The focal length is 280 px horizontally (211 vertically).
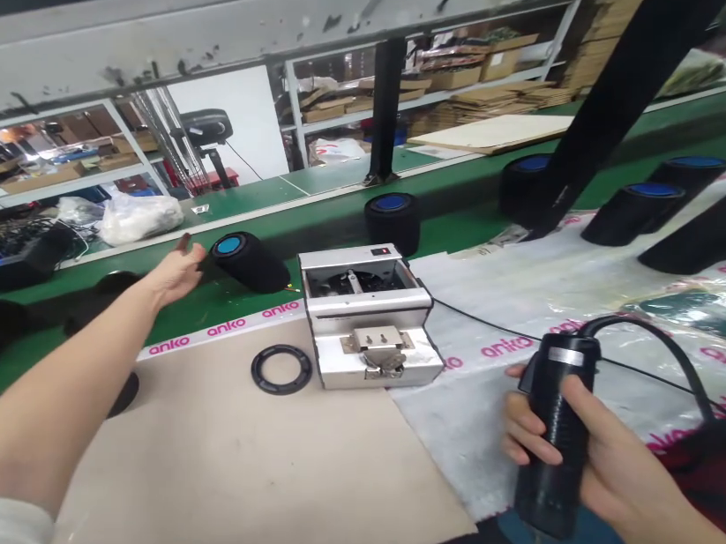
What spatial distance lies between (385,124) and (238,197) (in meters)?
0.667

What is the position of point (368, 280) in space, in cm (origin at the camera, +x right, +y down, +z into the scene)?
(0.4, 1.5, 39.8)

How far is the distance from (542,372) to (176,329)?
1.829 feet

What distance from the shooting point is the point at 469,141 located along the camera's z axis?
1047mm

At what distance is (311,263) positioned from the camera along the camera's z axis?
13.78 inches

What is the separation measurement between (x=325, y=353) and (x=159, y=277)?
247 millimetres

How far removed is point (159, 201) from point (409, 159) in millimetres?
848

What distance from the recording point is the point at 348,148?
1971 mm

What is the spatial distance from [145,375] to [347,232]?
0.514m

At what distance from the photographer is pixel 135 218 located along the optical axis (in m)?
0.599

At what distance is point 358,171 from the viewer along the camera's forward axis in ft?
3.118

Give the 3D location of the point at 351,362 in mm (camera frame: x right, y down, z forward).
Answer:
(-14, 127, 313)

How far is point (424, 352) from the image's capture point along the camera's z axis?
0.332 meters

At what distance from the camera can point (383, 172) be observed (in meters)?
0.824

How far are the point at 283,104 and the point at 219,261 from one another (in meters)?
1.977

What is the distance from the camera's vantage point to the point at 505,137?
1012 mm

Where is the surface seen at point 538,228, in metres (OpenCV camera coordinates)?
(0.279, -0.101, 0.577)

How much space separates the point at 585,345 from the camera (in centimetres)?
33.5
